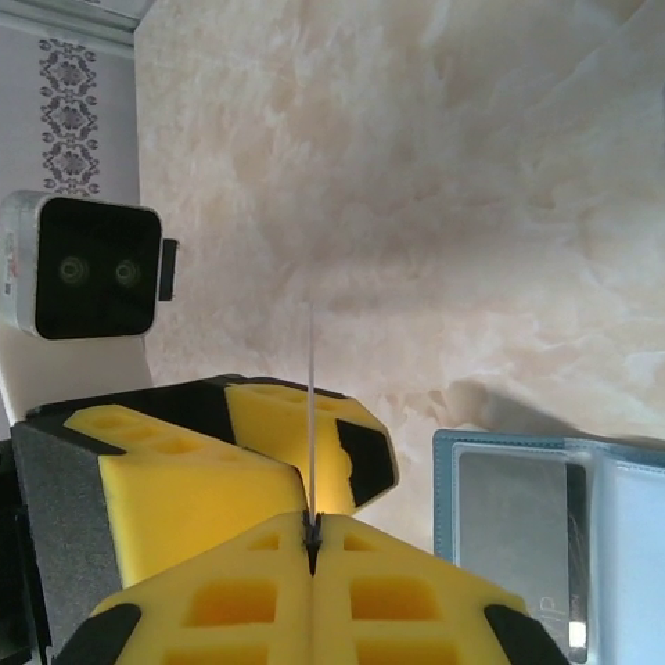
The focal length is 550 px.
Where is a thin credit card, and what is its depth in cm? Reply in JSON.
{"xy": [522, 532], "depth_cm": 24.4}
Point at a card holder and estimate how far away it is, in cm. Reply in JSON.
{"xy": [624, 543], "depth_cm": 21.7}
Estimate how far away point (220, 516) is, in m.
0.106
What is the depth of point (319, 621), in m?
0.060
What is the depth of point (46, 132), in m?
0.699
